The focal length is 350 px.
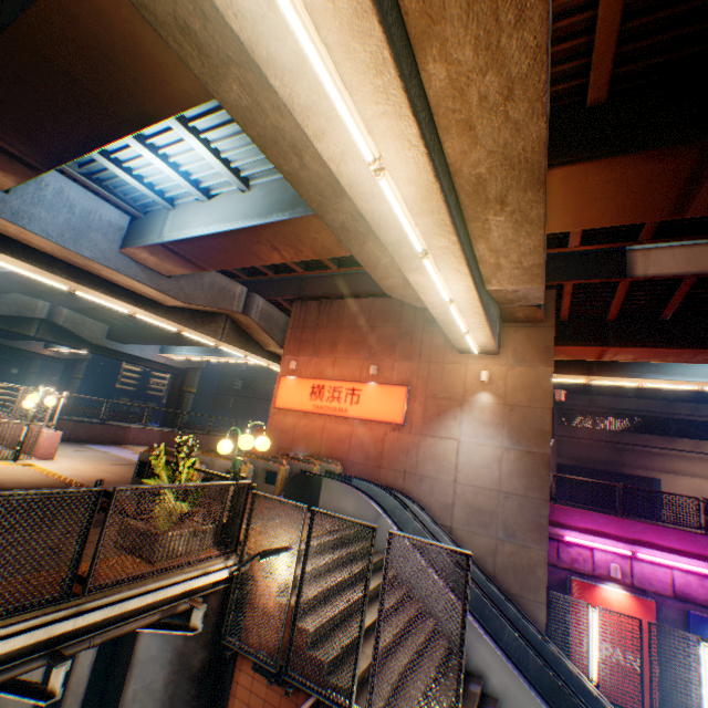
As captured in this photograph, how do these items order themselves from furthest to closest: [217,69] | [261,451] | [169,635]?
[261,451] → [169,635] → [217,69]

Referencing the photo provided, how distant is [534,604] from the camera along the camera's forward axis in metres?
11.0

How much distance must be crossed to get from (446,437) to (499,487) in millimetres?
2434

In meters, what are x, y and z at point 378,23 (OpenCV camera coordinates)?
(0.24, -3.23, 3.46)

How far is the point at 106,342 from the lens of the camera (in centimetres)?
3316

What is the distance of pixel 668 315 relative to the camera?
554 inches

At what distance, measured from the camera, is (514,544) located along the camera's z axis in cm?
1163

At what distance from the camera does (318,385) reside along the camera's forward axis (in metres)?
16.6

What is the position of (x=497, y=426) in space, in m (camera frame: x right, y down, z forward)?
(5.20, 2.63, 12.86)

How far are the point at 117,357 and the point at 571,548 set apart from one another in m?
39.4

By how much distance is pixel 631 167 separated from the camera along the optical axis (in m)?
6.29

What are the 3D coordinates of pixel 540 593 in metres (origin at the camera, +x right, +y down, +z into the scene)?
(5.79, 7.44, 10.99)

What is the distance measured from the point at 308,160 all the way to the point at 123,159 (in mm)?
8057

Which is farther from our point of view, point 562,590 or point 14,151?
point 562,590

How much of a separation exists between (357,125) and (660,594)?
18.0 m

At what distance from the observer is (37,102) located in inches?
276

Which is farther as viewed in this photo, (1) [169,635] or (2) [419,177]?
(1) [169,635]

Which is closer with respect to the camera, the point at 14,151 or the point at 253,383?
the point at 14,151

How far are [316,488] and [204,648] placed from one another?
16.3 ft

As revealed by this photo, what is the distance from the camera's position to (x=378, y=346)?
628 inches

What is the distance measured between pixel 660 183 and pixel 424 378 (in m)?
9.50

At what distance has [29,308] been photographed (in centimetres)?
2811

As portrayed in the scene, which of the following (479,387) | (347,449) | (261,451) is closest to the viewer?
(479,387)
